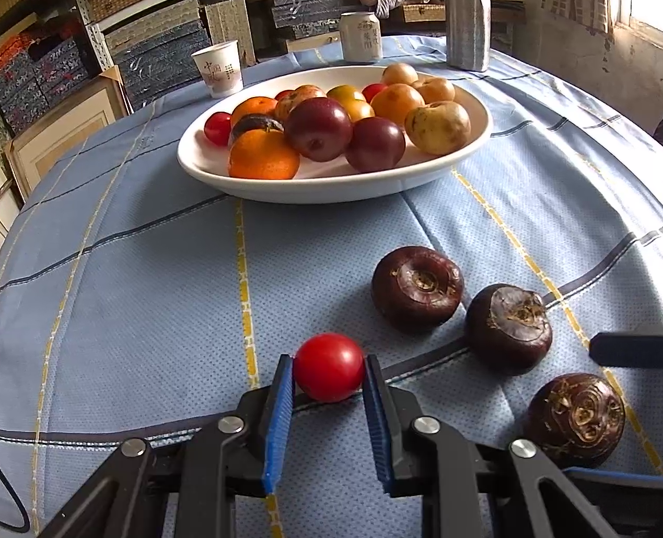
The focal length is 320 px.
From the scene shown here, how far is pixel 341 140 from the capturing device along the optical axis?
17.5cm

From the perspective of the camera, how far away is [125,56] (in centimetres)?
86.4

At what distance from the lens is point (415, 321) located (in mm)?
129

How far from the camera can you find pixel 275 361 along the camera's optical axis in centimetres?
13.9

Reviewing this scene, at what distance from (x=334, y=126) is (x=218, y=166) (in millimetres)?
115

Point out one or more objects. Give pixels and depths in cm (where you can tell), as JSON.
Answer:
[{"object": "drink can", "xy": [361, 37], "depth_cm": 40.4}, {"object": "silver bottle", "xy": [466, 13]}, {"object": "paper cup", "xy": [218, 68], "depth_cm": 38.3}, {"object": "small red tomato", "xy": [328, 366], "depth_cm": 10.8}, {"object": "white bowl", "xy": [332, 188], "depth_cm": 15.9}]

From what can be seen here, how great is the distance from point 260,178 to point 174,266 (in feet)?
0.256

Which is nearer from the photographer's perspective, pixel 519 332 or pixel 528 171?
pixel 519 332

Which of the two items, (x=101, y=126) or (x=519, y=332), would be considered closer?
(x=519, y=332)

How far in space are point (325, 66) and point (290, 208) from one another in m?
0.391

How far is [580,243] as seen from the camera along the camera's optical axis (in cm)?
15.8

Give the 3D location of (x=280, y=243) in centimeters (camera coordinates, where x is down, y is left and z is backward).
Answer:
(-1.5, 3.0, -18.7)

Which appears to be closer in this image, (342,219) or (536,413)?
(536,413)

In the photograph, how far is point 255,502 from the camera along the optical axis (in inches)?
3.85

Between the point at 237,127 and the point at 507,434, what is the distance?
0.776 feet

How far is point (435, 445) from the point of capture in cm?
6.7

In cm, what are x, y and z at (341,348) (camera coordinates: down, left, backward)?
(2.8, -0.4, -11.2)

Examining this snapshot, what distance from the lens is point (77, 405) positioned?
12.9 centimetres
